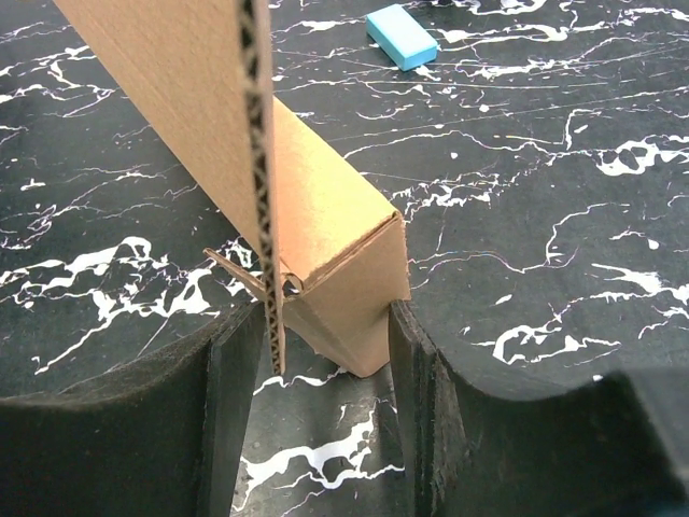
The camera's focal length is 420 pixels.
| farther one between pixel (303, 71) and pixel (336, 431) | Pixel (303, 71). |
| range the small blue block at (401, 36) to the box at (324, 206) | 26.4 centimeters. |
| z offset the small blue block at (401, 36) from the box at (324, 206) | 21.0 centimeters. |
| proximity winner pixel (431, 404) vs pixel (516, 105) | Pixel (431, 404). |
| pixel (221, 365)-to-pixel (534, 262) depth gap | 13.7 centimeters. |
| pixel (322, 268) depth from viewpoint | 9.9 centimeters. |
